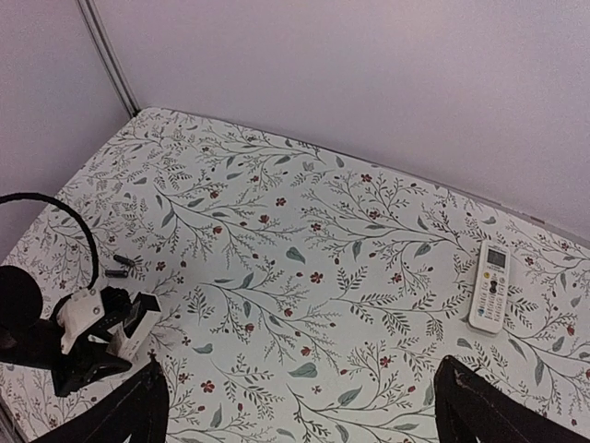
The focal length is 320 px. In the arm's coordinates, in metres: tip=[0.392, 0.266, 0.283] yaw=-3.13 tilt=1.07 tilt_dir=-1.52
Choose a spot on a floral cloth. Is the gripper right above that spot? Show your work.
Floral cloth: at (310, 269)
Going straight down, the gripper lands at: (321, 407)
Gap right in the image ~ -0.008 m
Gap up in the image ~ 0.180 m
Image right, in the arm's axes = (cos(yaw), sin(yaw)) = (cos(-3.13), sin(-3.13)) = (-1.000, -0.012)
Image up, in the arm's axes = (-sin(yaw), cos(yaw)) = (0.012, -1.000)
Move = gap right * image right + gap up * image up = -0.008 * (-1.000, -0.012) + 0.180 * (0.012, -1.000) = (0.010, -0.180) m
New position = tip + move = (0.392, 0.266) + (0.010, -0.180) = (0.402, 0.086) m
Length of the move = sqrt(0.010**2 + (-0.180)**2) = 0.180 m
Lined up (within 0.02 m)? 0.180 >= 0.02, so no
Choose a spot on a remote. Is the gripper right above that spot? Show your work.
Remote: at (490, 291)
Going straight down, the gripper lands at: (321, 407)
Gap right in the image ~ 0.227 m
Gap up in the image ~ 0.113 m
Image right, in the arm's axes = (cos(yaw), sin(yaw)) = (cos(-3.13), sin(-3.13)) = (-1.000, -0.012)
Image up, in the arm's axes = (-sin(yaw), cos(yaw)) = (0.012, -1.000)
Move = gap right * image right + gap up * image up = 0.227 * (-1.000, -0.012) + 0.113 * (0.012, -1.000) = (-0.226, -0.116) m
New position = tip + move = (0.392, 0.266) + (-0.226, -0.116) = (0.166, 0.150) m
Length of the move = sqrt((-0.226)**2 + (-0.116)**2) = 0.254 m
Lined up (within 0.02 m)? 0.254 >= 0.02, so no
